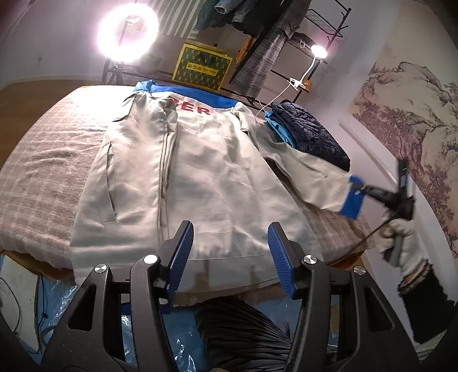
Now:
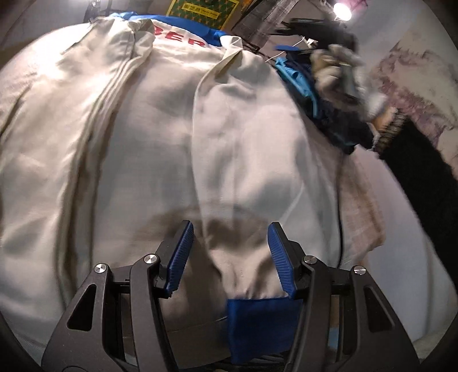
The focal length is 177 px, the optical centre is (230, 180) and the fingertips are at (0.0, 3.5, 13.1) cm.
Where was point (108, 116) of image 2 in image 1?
[167, 170]
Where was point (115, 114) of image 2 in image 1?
[169, 168]
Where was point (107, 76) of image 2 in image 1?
[158, 146]
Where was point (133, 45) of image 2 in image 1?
[167, 123]
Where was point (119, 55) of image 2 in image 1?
[160, 130]
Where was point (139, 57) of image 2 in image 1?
[173, 133]
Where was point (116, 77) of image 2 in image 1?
[164, 147]
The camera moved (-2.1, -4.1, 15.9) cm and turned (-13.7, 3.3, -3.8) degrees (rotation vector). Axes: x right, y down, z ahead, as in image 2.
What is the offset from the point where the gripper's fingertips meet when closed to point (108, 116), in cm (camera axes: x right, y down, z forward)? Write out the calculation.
Same point in image 1: (167, 170)
Lens distortion: too large to triangulate
Depth ≈ 11.4 cm
Right of the camera ≈ -10.0 cm
Down from the camera ≈ -5.4 cm
Offset = (right, down, depth) - fingertips = (-10.0, -5.4, 11.4) - (0.0, 3.5, 13.1) = (-10.0, -8.9, -1.7) cm
Is that point where the fingertips would close? no
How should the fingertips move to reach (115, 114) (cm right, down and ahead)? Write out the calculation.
Same point in image 1: (169, 168)
Lens distortion: too large to triangulate
Depth ≈ 12.2 cm
Right of the camera ≈ -9.9 cm
Down from the camera ≈ -5.8 cm
Offset = (right, down, depth) - fingertips = (-9.9, -5.8, 12.2) - (0.0, 3.5, 13.1) = (-9.9, -9.3, -0.9) cm
Is that point where the fingertips would close? no
